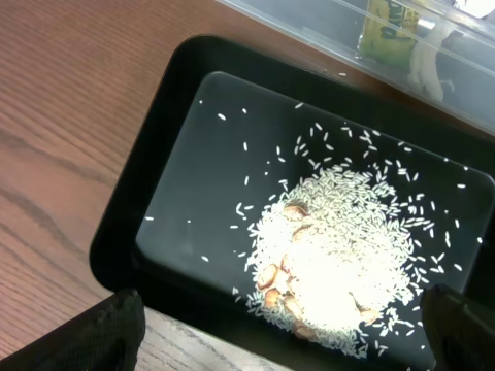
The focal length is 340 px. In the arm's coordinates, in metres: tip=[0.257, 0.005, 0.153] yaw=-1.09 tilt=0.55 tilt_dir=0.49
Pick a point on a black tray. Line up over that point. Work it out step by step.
Black tray: pixel (187, 191)
Going straight down, the gripper lands at: (278, 249)
Gap right in the picture: about -0.073 m
Gap up in the picture: about 0.045 m
Picture right, in the arm's axes = (cos(yaw), sin(yaw)) = (cos(-1.09), sin(-1.09)) = (0.462, -0.887)
Picture up, in the arm's axes = (-sin(yaw), cos(yaw)) = (0.887, 0.462)
Move = gap right * picture right + gap up * picture up = -0.073 * (0.462, -0.887) + 0.045 * (0.887, 0.462) = (0.006, 0.086) m
Target = tip + move = (0.257, 0.005) + (0.006, 0.086) = (0.263, 0.091) m
Length of the move = sqrt(0.006^2 + 0.086^2) = 0.086 m
Lined up already (within 0.02 m)? 0.086 >= 0.02, so no
